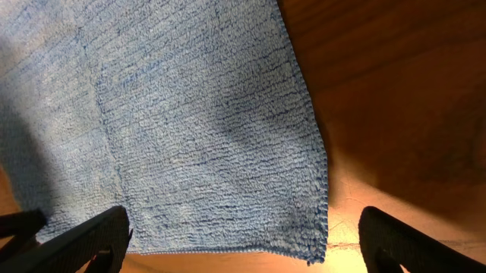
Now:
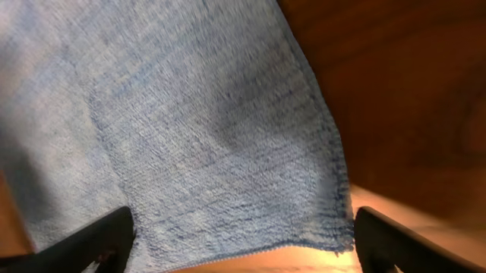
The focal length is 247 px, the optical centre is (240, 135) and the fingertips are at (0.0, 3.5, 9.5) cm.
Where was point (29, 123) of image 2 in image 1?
[34, 93]
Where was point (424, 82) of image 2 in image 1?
[431, 98]
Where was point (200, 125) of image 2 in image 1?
[196, 126]
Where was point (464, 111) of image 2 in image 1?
[475, 126]
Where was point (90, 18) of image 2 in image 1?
[105, 5]
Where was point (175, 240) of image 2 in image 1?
[159, 226]
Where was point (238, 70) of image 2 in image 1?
[239, 82]
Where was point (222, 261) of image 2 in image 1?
[200, 253]
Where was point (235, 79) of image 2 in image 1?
[235, 89]
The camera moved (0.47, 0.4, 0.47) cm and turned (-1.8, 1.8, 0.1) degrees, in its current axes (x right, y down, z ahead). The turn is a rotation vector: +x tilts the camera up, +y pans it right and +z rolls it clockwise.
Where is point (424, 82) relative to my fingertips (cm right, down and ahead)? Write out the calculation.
Match in image 1: (431, 98)
Lens distortion: small
Without the rotation = (431, 98) rotated by (1.8, -1.8, -0.1) degrees = (420, 91)
Disparity in y = 91 − 82 = 9 px, too small to triangulate
Depth ≈ 9.3 cm
Right of the camera = (x − centre x) × depth ÷ focal length = (424 − 240) × 9.3 ÷ 247 = 6.9 cm
Down from the camera = (y − centre y) × depth ÷ focal length = (82 − 135) × 9.3 ÷ 247 = -2.0 cm
Offset = (right, down, depth) − fingertips = (6.9, -2.0, 9.3) − (0.0, 3.5, 9.5) = (6.9, -5.5, -0.2) cm
Between the fingers? no
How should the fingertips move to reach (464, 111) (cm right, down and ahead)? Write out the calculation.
Match in image 1: (475, 126)
Lens distortion: small
Without the rotation = (475, 126) rotated by (1.8, -1.8, -0.1) degrees = (461, 118)
Disparity in y = 118 − 111 = 7 px, too small to triangulate
Depth ≈ 9.0 cm
Right of the camera = (x − centre x) × depth ÷ focal length = (464 − 240) × 9.0 ÷ 247 = 8.2 cm
Down from the camera = (y − centre y) × depth ÷ focal length = (111 − 135) × 9.0 ÷ 247 = -0.9 cm
Offset = (right, down, depth) − fingertips = (8.2, -0.9, 9.0) − (0.0, 3.5, 9.5) = (8.2, -4.4, -0.5) cm
Between the fingers? no
